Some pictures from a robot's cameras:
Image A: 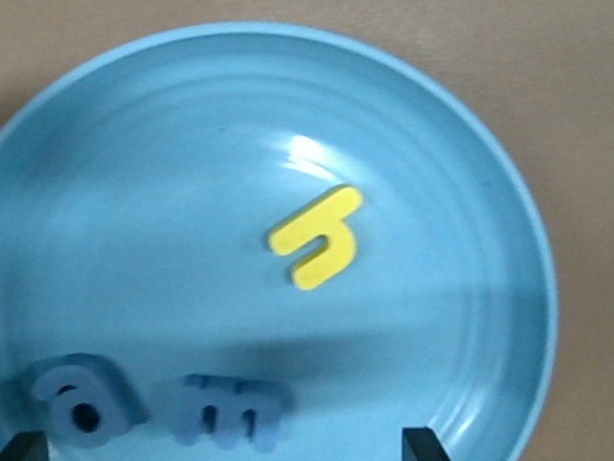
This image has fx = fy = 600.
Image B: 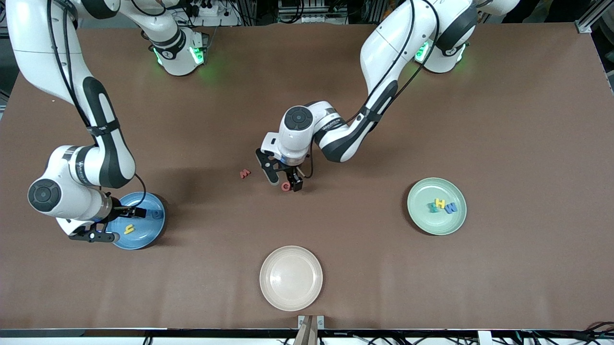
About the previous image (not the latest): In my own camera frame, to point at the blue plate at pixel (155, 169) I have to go up.
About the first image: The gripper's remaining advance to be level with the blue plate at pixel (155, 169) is 0.04 m.
